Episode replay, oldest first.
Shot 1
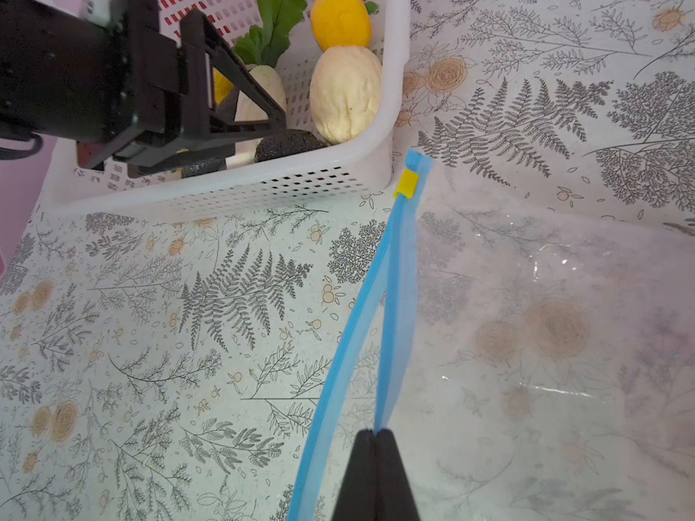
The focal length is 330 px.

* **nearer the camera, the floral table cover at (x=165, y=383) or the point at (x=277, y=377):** The point at (x=277, y=377)
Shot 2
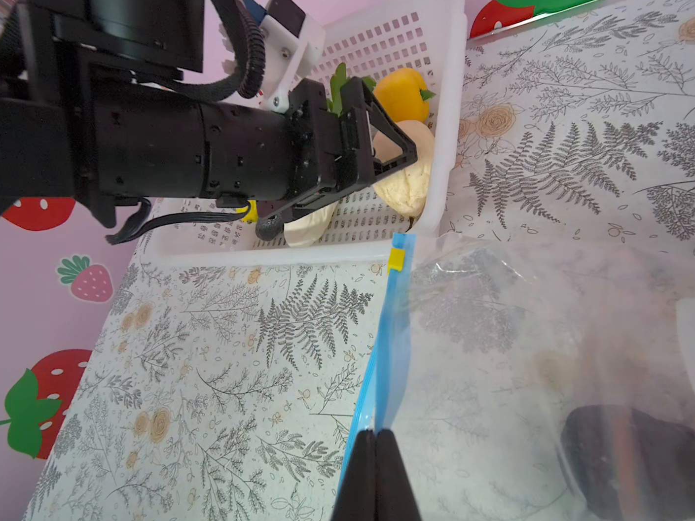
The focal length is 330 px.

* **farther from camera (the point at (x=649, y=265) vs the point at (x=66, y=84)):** The point at (x=649, y=265)
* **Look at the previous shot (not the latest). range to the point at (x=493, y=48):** 30.2cm
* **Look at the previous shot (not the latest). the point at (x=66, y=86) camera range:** 17.0cm
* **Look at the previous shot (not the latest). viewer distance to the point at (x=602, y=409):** 19.0cm
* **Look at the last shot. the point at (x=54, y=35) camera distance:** 14.8cm
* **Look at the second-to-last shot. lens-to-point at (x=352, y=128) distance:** 28.6cm
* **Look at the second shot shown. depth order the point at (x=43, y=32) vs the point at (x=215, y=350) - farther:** The point at (x=215, y=350)
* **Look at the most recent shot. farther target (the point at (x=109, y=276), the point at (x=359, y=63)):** The point at (x=109, y=276)
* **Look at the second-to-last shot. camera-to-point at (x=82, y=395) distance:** 38.9cm
